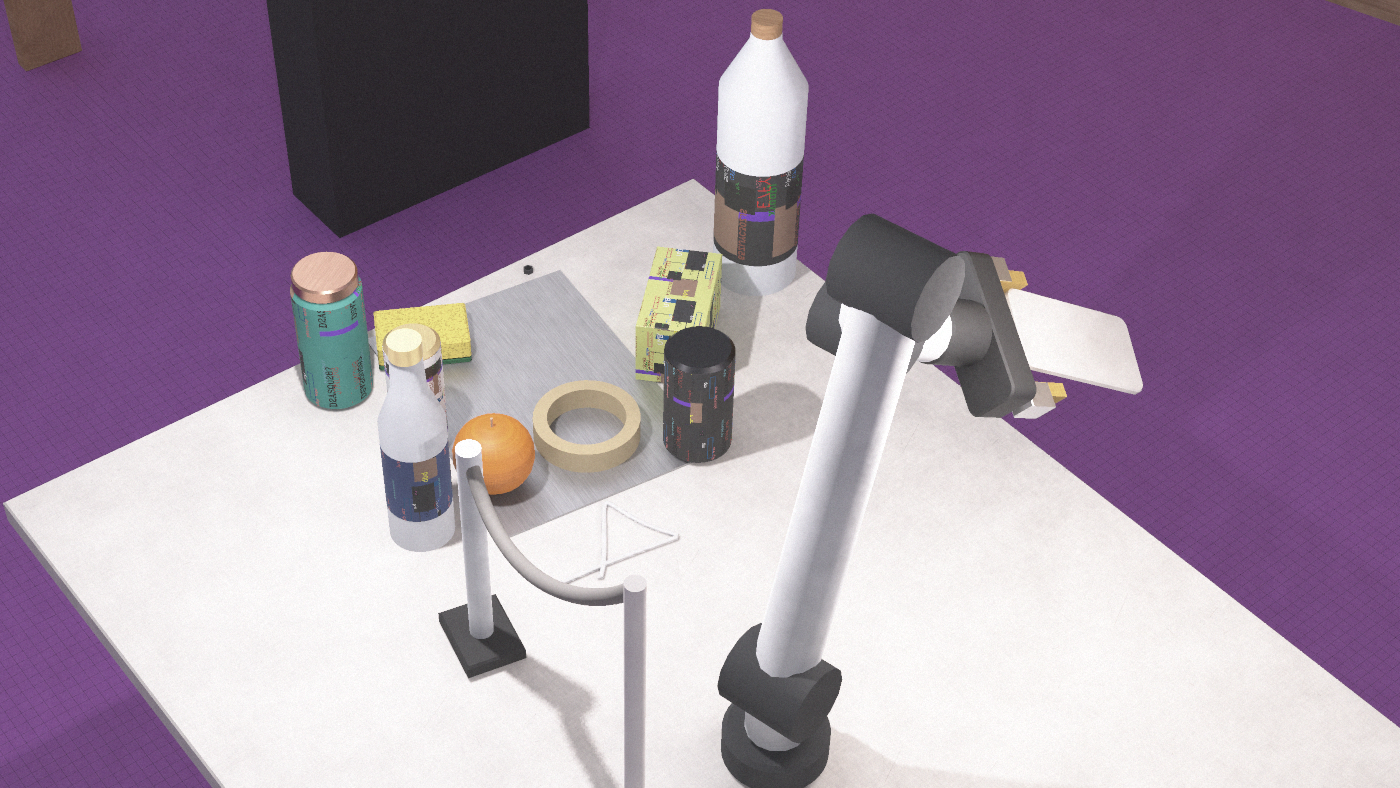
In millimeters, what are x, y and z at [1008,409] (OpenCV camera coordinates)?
(256, 13, 1739)

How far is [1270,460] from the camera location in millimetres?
3236

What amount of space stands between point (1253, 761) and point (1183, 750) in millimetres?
58

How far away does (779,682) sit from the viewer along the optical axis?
64.96 inches

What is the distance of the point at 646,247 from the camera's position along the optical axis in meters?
2.23

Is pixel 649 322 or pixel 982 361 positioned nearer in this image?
pixel 982 361

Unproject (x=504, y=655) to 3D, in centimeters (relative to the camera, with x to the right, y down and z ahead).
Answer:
(-16.8, 22.5, 179.8)

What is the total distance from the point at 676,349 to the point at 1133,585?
467 mm

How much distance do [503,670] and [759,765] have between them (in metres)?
0.25

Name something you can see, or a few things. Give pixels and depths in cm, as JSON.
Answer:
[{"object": "bottle", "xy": [414, 451], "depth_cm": 181.5}]

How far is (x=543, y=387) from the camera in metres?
2.06

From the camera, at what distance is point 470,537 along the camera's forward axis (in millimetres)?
1722

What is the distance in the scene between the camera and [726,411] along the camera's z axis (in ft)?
6.42

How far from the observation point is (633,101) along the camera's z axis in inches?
153.28

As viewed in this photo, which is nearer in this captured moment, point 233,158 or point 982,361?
point 982,361

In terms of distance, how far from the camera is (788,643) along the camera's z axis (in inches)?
64.40

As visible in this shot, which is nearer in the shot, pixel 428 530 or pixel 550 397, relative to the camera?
pixel 428 530

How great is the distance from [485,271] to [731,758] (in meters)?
1.92
